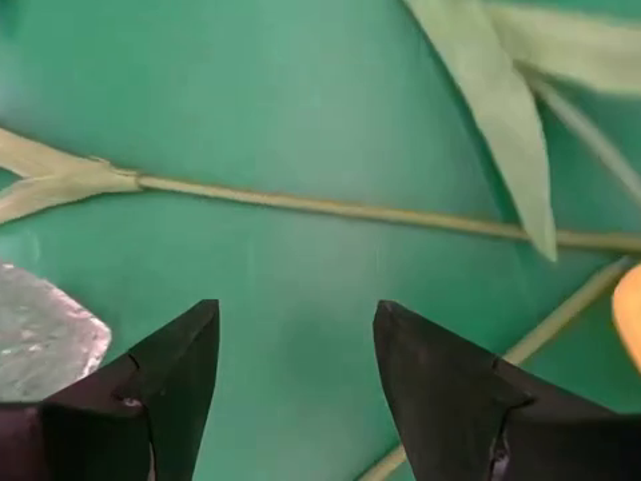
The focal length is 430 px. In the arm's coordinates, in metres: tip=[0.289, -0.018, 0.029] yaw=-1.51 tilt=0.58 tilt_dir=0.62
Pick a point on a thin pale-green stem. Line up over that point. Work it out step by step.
Thin pale-green stem: at (605, 278)
Spot straight below the gripper: (324, 316)
Offset right in the picture ≈ 0.076 m
Offset up in the picture ≈ 0.010 m
Picture right, in the arm's axes = (cos(yaw), sin(yaw)) = (cos(-1.51), sin(-1.51)) = (0.061, -0.998)
Picture up, in the arm's axes = (-sin(yaw), cos(yaw)) = (0.998, 0.061)
Move = offset right * picture right + offset up * picture up = 0.076 * (0.061, -0.998) + 0.010 * (0.998, 0.061) = (0.015, -0.075) m
Target = tip + move = (0.289, -0.018) + (0.015, -0.075) = (0.304, -0.093) m
Distance to move = sqrt(0.015^2 + (-0.075)^2) = 0.076 m
Lined up before moving (within 0.02 m)? 0.076 >= 0.02, so no
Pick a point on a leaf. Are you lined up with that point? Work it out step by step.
Leaf: at (453, 20)
Spot straight below the gripper: (324, 316)
Offset right in the picture ≈ 0.042 m
Offset up in the picture ≈ 0.086 m
Picture right, in the arm's axes = (cos(yaw), sin(yaw)) = (cos(-1.51), sin(-1.51)) = (0.061, -0.998)
Picture up, in the arm's axes = (-sin(yaw), cos(yaw)) = (0.998, 0.061)
Move = offset right * picture right + offset up * picture up = 0.042 * (0.061, -0.998) + 0.086 * (0.998, 0.061) = (0.088, -0.037) m
Target = tip + move = (0.289, -0.018) + (0.088, -0.037) = (0.377, -0.055) m
Distance to move = sqrt(0.088^2 + (-0.037)^2) = 0.095 m
Lined up (within 0.02 m)? 0.095 >= 0.02, so no
